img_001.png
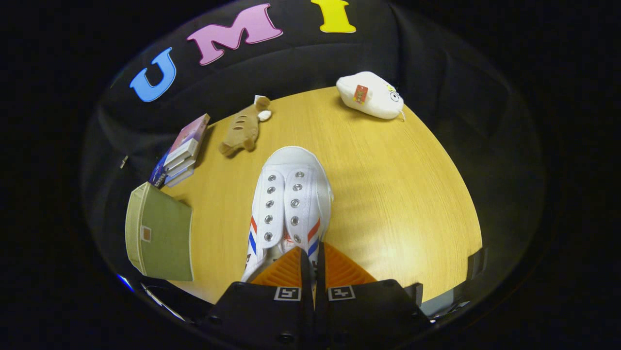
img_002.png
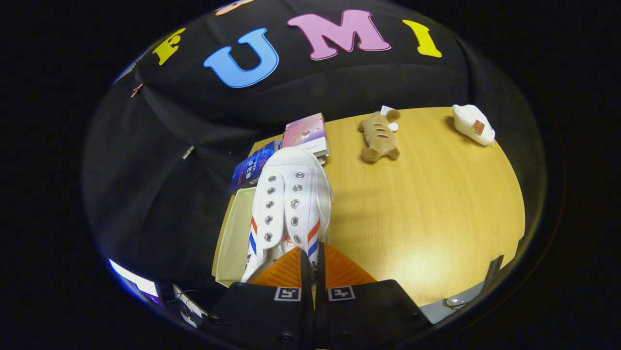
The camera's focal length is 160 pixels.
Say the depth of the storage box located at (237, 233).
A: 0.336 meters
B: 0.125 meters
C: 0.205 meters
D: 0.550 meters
A
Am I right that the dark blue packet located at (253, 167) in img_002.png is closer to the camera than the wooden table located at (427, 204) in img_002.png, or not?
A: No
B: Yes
A
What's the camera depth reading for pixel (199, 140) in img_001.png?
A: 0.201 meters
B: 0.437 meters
B
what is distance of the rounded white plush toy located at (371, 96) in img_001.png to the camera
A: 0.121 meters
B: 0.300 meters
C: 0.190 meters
B
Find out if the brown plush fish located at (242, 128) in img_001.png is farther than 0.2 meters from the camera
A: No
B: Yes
B
